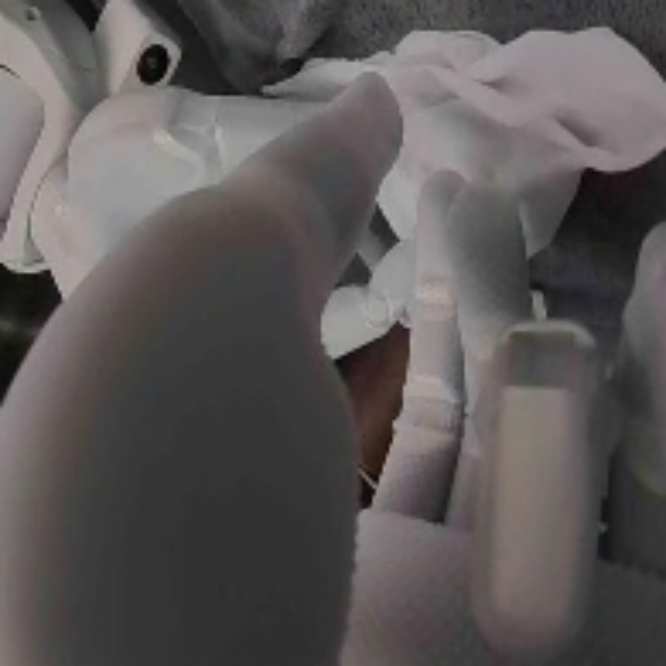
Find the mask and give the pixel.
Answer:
(517, 138)

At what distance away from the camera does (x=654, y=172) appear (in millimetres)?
94

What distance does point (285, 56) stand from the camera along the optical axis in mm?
174

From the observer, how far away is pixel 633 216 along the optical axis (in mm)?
111

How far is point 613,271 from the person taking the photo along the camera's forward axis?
13.7cm

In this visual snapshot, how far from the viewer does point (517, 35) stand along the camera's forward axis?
96mm

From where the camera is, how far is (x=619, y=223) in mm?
116
